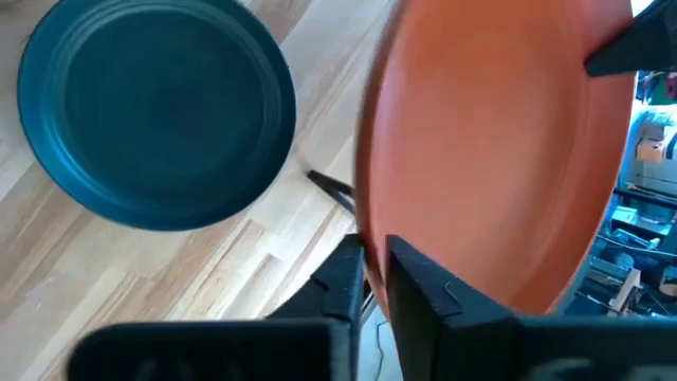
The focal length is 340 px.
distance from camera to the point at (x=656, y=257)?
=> 270.0 cm
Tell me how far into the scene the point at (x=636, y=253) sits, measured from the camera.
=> 284.6 cm
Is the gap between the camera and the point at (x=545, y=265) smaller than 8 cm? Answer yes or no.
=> no
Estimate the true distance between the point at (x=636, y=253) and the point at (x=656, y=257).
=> 15.0 cm
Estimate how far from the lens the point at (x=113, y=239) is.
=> 29.4 cm
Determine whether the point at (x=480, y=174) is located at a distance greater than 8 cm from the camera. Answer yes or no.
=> yes
